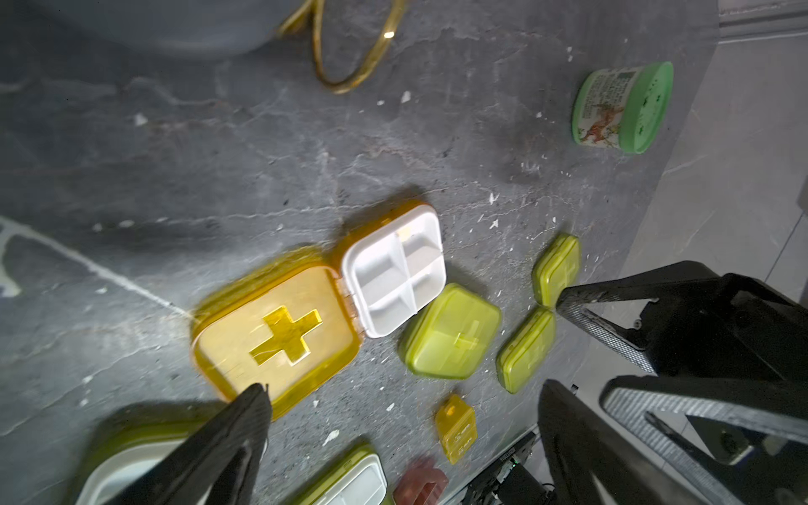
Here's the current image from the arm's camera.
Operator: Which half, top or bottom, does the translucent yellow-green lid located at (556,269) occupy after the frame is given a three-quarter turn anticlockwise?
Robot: bottom
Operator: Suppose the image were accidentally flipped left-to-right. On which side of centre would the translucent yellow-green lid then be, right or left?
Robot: left
